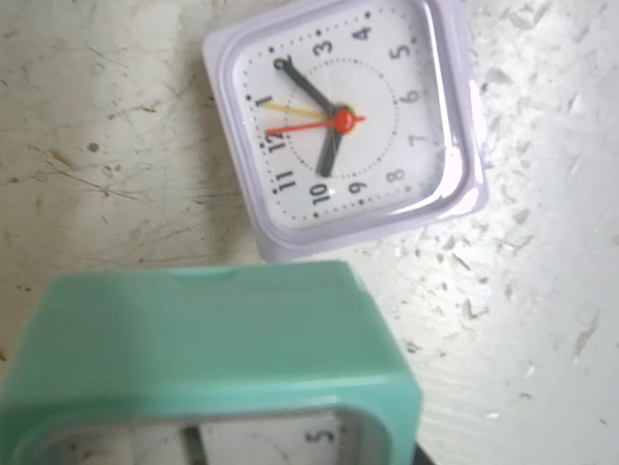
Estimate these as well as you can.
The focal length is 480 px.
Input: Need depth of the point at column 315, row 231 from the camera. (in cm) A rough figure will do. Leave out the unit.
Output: 14
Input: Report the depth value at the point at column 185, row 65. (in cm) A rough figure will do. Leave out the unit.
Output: 14
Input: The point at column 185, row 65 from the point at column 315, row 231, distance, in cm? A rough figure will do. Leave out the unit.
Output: 6
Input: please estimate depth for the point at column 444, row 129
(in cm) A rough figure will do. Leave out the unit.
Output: 13
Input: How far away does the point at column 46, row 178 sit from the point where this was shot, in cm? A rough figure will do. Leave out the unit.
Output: 15
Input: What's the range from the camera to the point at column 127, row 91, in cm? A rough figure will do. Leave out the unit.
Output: 14
